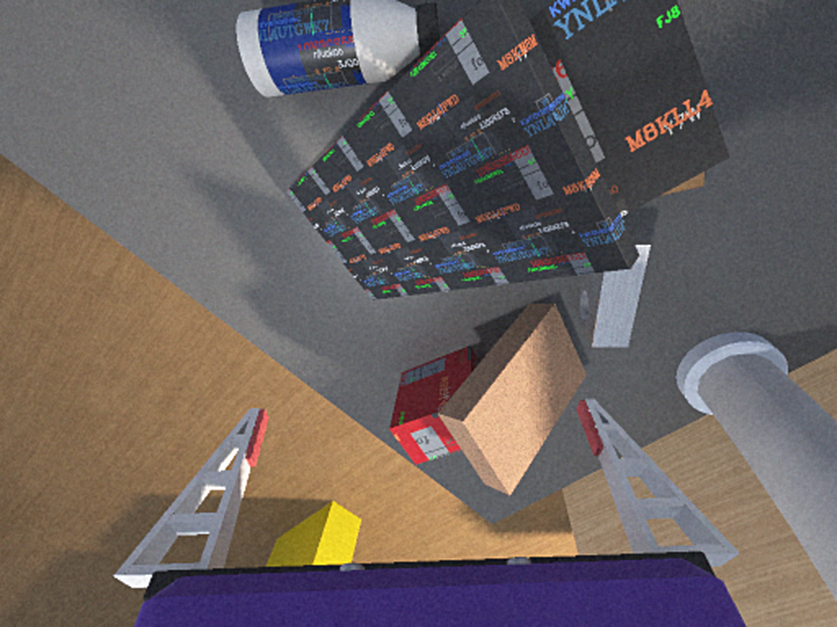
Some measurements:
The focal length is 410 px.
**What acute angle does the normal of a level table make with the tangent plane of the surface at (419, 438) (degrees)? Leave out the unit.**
90

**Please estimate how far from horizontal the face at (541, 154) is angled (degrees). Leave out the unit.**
41

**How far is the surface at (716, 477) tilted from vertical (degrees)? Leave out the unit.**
0

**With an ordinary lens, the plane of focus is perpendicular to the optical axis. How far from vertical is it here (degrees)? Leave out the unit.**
61

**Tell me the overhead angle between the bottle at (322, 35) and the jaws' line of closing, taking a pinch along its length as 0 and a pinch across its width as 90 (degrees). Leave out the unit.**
6

